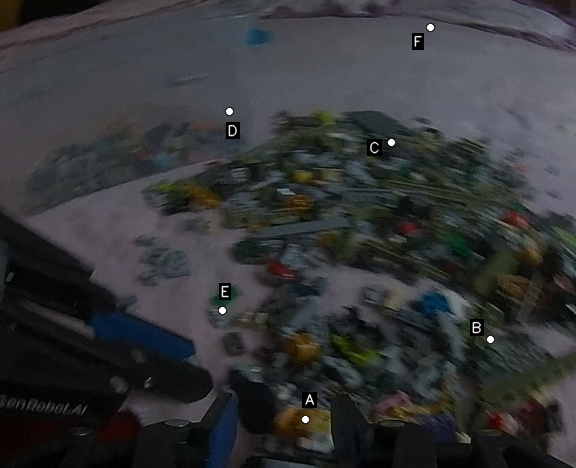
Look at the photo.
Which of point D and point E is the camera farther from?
point D
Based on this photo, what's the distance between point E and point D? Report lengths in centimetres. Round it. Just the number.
23
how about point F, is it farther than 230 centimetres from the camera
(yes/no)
no
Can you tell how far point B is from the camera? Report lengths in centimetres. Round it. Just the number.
22
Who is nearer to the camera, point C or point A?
point A
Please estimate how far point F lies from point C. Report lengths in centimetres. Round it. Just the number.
106
